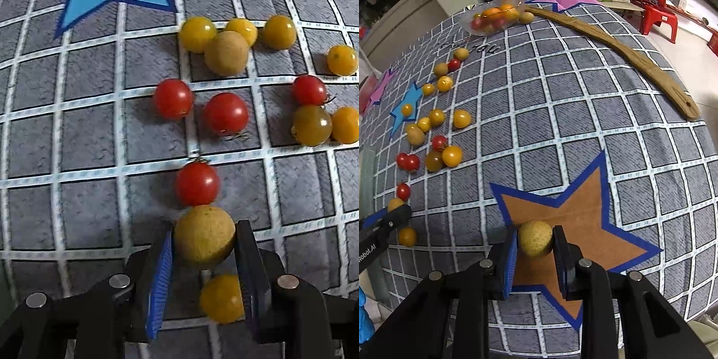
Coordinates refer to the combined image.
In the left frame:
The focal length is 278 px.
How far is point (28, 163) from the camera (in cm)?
14.1
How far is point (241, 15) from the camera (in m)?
0.167
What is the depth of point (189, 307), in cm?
13.0
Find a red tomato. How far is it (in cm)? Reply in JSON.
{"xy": [196, 183], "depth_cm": 12.9}
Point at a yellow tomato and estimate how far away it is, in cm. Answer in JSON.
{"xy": [222, 298], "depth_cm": 11.8}
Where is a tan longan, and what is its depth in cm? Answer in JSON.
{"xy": [204, 235], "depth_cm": 10.7}
